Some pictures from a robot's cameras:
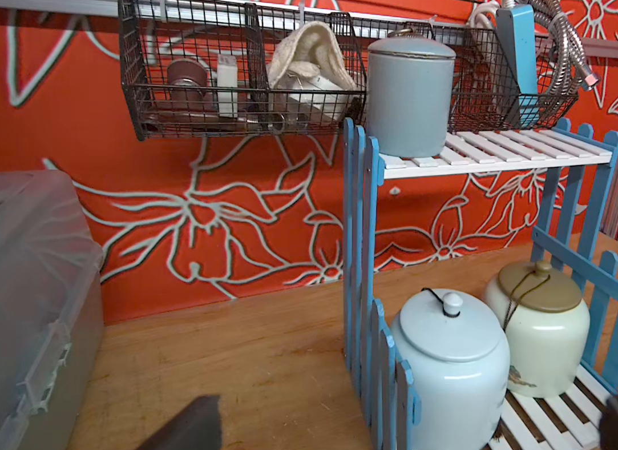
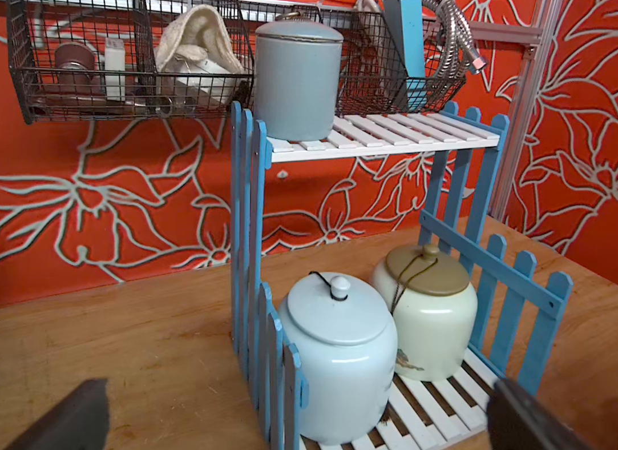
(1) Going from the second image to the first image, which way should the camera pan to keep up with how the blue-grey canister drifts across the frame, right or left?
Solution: right
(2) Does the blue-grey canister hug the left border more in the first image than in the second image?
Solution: no
